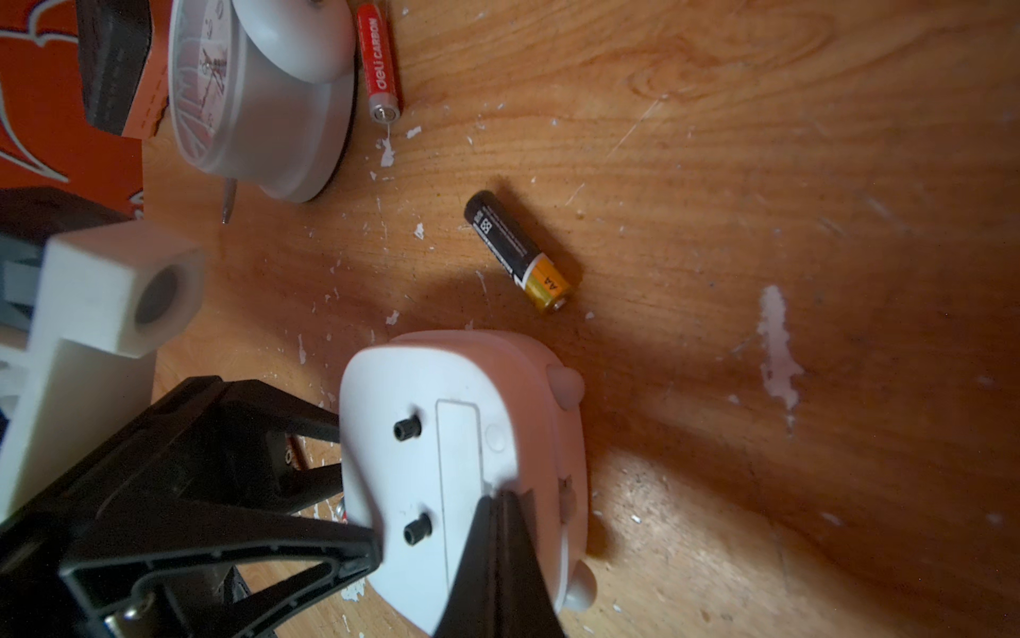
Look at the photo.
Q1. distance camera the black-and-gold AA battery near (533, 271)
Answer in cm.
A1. ~11.6 centimeters

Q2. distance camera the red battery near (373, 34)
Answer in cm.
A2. ~16.3 centimeters

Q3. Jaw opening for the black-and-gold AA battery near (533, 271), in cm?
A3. ~1.2 centimeters

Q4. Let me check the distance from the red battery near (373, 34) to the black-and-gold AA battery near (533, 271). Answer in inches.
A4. ~5.3 inches

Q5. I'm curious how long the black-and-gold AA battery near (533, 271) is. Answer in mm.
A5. ~49 millimeters

